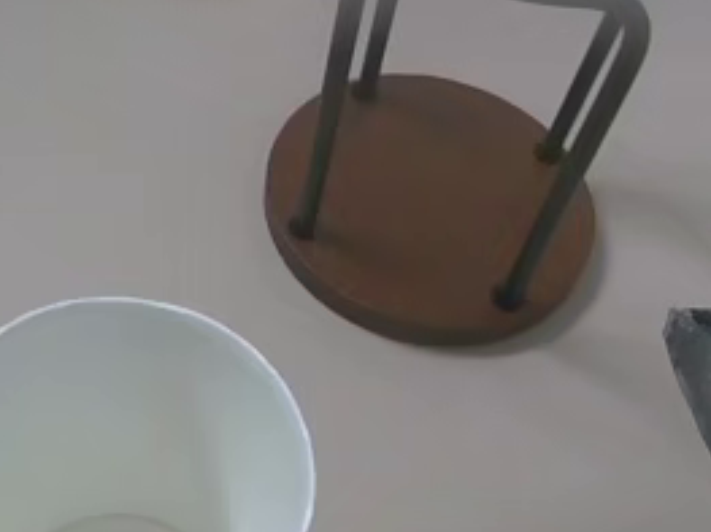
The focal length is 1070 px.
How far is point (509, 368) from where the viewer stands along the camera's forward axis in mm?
323

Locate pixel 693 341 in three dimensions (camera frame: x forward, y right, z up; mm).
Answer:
(104, 31, -7)

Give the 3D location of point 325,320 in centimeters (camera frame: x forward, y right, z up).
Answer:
(31.9, -0.9, -1.6)

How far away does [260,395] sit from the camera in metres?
0.21

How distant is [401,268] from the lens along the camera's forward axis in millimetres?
322

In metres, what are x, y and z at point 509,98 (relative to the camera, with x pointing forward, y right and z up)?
(0.390, 0.054, 0.060)

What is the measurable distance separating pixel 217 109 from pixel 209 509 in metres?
0.16

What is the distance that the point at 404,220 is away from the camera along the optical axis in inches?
13.12

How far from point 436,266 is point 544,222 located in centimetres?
3.4

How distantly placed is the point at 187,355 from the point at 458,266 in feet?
0.43

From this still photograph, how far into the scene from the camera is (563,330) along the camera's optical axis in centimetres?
33.6

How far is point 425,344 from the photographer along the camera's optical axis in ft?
1.05

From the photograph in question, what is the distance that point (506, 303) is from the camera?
0.32 meters

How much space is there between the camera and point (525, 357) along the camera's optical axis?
0.33m

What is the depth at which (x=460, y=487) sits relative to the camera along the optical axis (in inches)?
11.62
